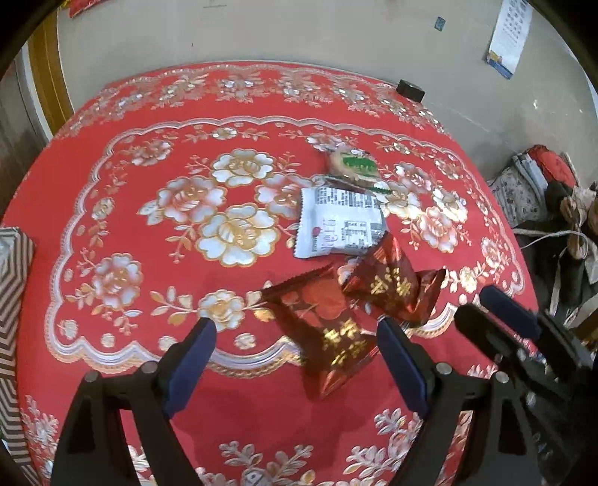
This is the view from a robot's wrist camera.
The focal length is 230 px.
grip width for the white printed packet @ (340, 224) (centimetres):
6.7
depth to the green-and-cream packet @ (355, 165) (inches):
7.8
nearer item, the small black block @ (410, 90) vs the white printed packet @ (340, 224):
white printed packet
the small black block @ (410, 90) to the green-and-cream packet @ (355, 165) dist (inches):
17.8
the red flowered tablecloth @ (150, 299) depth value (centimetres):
13.4
